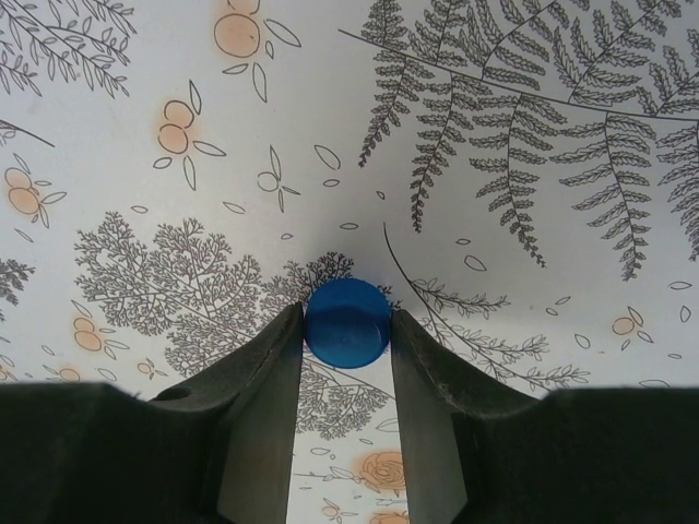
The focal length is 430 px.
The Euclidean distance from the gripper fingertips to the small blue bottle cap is 0.4 in.
